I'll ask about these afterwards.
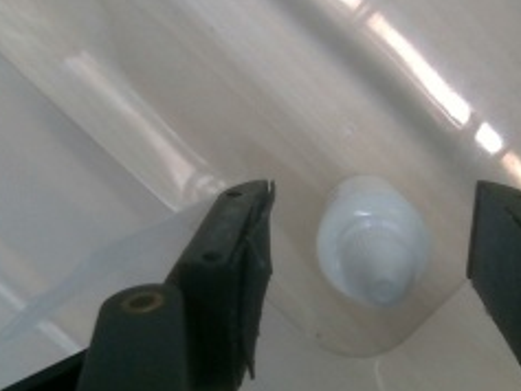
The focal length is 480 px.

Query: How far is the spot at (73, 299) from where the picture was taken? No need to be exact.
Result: The range from the camera to the spot at (73, 299) is 8 inches.
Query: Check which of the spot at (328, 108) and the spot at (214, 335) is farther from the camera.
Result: Checking the spot at (328, 108) against the spot at (214, 335), the farther from the camera turns out to be the spot at (328, 108).
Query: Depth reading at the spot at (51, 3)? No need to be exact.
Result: From where the picture was taken, the spot at (51, 3) is about 7 inches away.
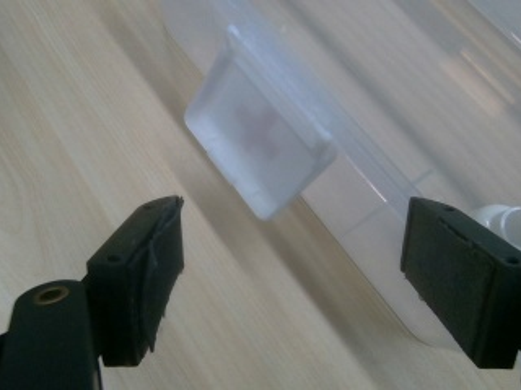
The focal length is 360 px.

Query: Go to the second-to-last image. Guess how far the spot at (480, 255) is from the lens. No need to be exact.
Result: The camera sees the spot at (480, 255) at a depth of 4 inches.
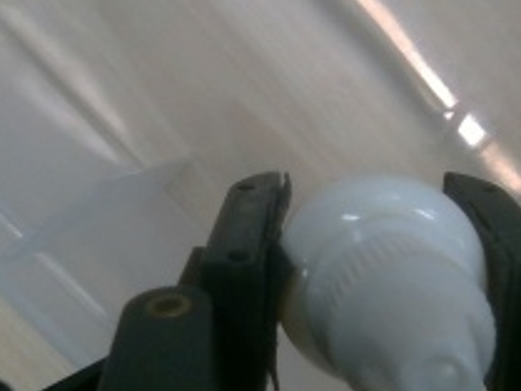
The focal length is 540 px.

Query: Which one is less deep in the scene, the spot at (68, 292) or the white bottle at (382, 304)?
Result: Between the spot at (68, 292) and the white bottle at (382, 304), the lens is nearest to the white bottle at (382, 304).
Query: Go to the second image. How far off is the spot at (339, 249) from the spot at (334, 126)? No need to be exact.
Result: The actual distance between the spot at (334, 126) and the spot at (339, 249) is close to 4 inches.
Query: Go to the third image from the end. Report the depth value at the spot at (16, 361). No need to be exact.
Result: The distance between the lens and the spot at (16, 361) is 8 inches.
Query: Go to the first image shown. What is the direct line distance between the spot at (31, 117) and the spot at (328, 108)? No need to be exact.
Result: The real-world distance between the spot at (31, 117) and the spot at (328, 108) is approximately 4 inches.
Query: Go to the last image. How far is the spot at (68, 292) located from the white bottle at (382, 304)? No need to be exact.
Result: distance from the spot at (68, 292) to the white bottle at (382, 304) is roughly 7 inches
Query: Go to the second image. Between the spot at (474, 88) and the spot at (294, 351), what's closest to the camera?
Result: Of the two, the spot at (474, 88) and the spot at (294, 351), the one nearest the camera is the spot at (294, 351).
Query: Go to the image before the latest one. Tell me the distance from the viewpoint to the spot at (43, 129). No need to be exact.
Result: The z-distance from the camera to the spot at (43, 129) is 9 inches.
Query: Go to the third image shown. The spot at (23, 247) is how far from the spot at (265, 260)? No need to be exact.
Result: distance from the spot at (265, 260) to the spot at (23, 247) is roughly 6 inches
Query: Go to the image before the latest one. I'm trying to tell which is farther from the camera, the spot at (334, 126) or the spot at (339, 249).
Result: Looking at the spot at (334, 126) and the spot at (339, 249), the one further back is the spot at (339, 249).
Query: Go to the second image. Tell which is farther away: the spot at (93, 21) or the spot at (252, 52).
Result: Of the spot at (93, 21) and the spot at (252, 52), the one farther from the camera is the spot at (93, 21).
